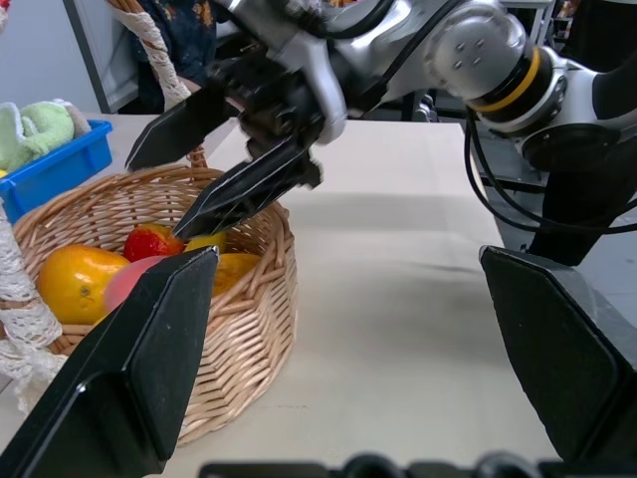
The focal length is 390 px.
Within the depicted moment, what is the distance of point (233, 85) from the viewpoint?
0.207m

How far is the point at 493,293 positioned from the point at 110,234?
1.127 ft

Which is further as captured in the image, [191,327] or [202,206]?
[202,206]

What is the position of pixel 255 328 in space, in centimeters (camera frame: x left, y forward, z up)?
(3.9, 24.5, -5.4)

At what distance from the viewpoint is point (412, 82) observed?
25.5 cm

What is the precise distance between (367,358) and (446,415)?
0.068m

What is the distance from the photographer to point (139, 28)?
23.2 cm

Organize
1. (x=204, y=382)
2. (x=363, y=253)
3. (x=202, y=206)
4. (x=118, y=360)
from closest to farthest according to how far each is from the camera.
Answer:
(x=118, y=360)
(x=202, y=206)
(x=204, y=382)
(x=363, y=253)

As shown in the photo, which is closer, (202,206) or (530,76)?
(202,206)

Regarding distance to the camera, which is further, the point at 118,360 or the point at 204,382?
the point at 204,382

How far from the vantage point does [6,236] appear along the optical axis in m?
0.157

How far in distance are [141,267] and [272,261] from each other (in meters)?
0.086

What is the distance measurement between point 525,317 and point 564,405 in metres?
0.019

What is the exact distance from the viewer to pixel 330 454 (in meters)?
0.245

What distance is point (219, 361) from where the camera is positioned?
9.08 inches

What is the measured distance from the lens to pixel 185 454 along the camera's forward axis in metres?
0.246

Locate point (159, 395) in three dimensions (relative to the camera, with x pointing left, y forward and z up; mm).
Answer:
(27, 67, -27)

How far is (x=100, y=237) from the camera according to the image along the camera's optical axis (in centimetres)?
34.8

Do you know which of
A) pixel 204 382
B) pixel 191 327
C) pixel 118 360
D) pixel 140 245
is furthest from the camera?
pixel 140 245

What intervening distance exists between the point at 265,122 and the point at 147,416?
0.557ft

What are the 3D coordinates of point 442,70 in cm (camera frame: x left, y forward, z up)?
(-7.9, 24.8, 11.0)

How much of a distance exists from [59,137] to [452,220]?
0.543m

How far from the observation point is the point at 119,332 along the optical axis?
64 mm
